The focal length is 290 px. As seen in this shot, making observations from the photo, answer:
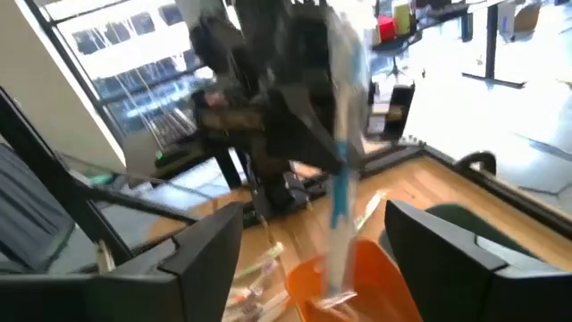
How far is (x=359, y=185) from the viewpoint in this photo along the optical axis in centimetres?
67.0

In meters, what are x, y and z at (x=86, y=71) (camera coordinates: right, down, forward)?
(-2.207, -0.962, 3.072)

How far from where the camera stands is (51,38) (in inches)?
111.76

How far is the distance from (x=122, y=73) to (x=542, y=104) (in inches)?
156.59

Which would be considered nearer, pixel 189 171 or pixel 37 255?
pixel 189 171

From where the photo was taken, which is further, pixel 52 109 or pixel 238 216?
pixel 52 109

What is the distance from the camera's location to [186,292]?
61 mm

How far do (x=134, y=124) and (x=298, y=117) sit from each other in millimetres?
3742

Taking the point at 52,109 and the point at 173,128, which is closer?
the point at 173,128

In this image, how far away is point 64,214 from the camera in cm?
274.9

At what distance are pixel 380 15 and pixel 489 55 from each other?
1.371m

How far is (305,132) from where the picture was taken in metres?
0.193

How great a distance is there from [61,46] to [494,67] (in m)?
4.384

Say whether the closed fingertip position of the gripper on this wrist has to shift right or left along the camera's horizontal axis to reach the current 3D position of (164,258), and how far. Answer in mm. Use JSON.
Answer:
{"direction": "left", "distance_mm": 39}

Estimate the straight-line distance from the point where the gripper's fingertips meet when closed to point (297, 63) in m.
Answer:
0.161

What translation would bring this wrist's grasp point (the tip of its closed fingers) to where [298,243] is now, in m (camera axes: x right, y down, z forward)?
(0.003, 0.143, 0.459)

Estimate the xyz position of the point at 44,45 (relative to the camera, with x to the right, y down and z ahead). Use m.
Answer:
(-2.361, -1.101, 2.730)

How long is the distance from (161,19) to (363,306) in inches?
138.50

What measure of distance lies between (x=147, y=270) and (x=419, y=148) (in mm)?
726

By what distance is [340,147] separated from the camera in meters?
0.178

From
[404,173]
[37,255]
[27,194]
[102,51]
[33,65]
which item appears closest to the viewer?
[404,173]

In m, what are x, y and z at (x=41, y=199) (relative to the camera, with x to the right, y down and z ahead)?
(-2.251, 0.341, 2.573)

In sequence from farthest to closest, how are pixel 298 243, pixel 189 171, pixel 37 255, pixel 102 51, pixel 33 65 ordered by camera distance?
pixel 102 51 > pixel 33 65 > pixel 37 255 > pixel 189 171 > pixel 298 243

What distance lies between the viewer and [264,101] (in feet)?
0.687

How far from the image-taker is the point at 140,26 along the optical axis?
305.8 centimetres

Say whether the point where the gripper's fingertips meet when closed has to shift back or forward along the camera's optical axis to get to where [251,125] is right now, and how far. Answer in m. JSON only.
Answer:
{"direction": "forward", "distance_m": 0.117}

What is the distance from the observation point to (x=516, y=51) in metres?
3.209
